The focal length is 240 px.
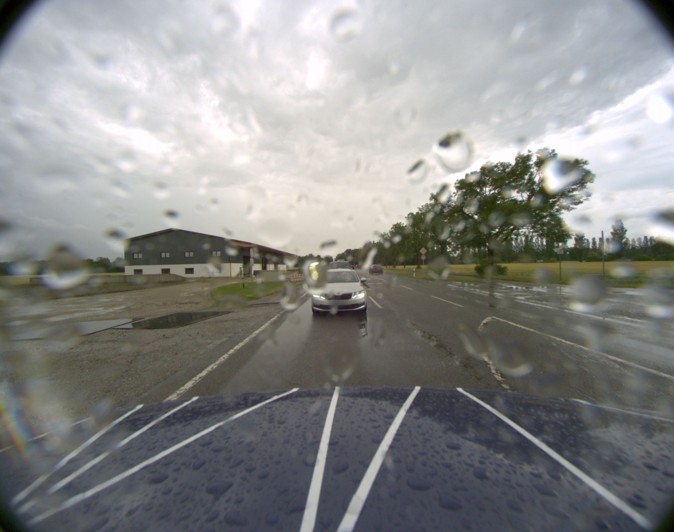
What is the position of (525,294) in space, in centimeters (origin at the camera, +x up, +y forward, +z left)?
(-135, 1206, -951)

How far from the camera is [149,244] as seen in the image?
49817mm

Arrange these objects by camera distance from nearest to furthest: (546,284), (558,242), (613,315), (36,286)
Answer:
(613,315)
(546,284)
(558,242)
(36,286)

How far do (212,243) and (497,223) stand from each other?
49.7 m

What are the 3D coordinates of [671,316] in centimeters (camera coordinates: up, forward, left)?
(-145, 724, -1020)

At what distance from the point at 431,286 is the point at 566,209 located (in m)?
16.0

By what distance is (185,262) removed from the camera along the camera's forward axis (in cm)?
4973

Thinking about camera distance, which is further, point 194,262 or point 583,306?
point 194,262

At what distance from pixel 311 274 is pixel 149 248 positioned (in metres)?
39.2

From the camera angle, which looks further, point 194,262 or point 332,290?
point 194,262

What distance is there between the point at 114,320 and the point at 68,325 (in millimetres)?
1500

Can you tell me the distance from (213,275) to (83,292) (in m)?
25.2

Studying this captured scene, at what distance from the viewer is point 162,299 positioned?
17.8 m

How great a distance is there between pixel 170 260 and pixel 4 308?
121 ft

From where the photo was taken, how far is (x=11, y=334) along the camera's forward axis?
28.9 ft

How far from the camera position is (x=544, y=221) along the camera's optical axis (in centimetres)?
2309

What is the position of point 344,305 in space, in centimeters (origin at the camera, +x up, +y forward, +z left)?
(-109, 695, -20)

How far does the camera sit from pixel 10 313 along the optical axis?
45.3ft

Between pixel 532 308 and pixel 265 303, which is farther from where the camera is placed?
pixel 265 303

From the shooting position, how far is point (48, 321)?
10.9m

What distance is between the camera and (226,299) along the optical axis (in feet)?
50.9

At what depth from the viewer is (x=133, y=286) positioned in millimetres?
29938

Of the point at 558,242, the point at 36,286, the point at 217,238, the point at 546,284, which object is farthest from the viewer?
the point at 217,238
